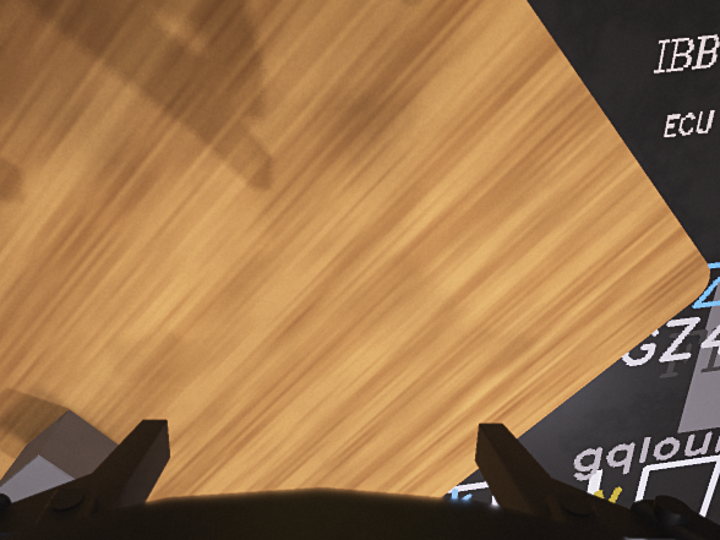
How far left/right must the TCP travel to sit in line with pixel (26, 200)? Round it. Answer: 4 in left.
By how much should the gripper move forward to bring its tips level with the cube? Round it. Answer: Approximately 2 in.
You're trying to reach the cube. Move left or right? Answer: Left.
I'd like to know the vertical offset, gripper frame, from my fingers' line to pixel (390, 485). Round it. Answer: 3 in down.
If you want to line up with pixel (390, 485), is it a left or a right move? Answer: Right.
